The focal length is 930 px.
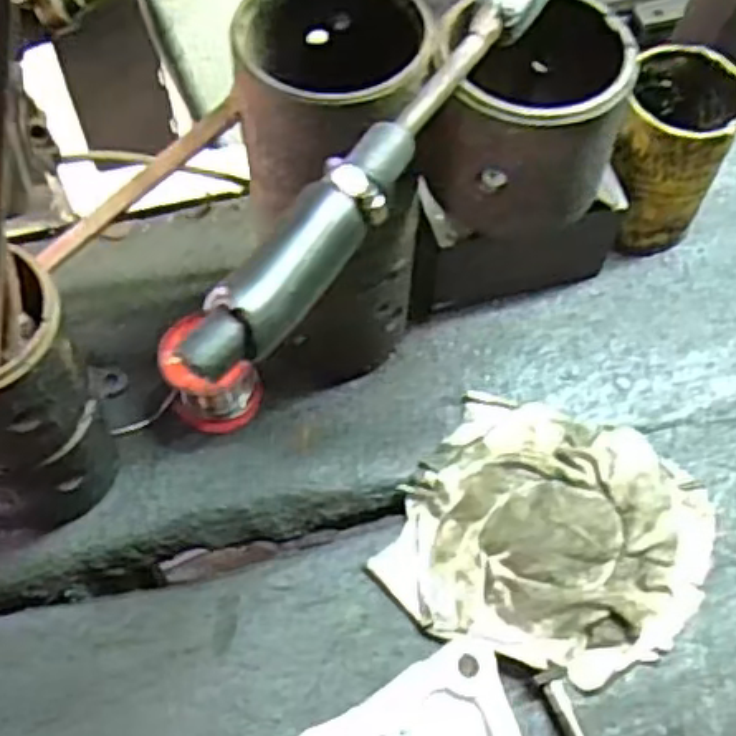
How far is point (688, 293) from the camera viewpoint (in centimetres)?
60.6

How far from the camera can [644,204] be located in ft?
1.93

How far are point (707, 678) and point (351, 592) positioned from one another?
0.20m

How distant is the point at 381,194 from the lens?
1.168ft

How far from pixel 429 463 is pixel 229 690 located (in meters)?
0.17

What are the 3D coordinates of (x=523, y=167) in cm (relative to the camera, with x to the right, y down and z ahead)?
(6.8, -8.8, 41.0)

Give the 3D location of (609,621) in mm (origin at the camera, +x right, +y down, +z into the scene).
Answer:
(133, 139, 511)

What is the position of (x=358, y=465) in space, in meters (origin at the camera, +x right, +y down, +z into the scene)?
(-0.006, 0.058, 0.556)

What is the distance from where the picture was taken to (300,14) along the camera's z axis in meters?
0.45

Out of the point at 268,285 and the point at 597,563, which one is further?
the point at 597,563

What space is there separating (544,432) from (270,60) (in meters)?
0.26

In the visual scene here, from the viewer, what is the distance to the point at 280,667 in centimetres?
50.7

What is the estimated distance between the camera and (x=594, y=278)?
60.9 centimetres

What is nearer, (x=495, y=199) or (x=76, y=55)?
(x=495, y=199)

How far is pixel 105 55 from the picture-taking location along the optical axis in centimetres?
82.4

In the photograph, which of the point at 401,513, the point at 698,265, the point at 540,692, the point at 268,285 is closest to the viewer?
the point at 268,285

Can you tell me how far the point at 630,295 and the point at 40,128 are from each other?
369 mm

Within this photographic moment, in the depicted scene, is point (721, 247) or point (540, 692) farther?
point (721, 247)

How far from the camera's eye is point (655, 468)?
53.7 cm

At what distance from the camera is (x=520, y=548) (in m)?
0.51

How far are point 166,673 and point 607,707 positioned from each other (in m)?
0.24

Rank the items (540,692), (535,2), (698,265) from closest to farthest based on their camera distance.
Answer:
(535,2) → (540,692) → (698,265)

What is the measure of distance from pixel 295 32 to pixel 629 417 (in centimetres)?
29.6
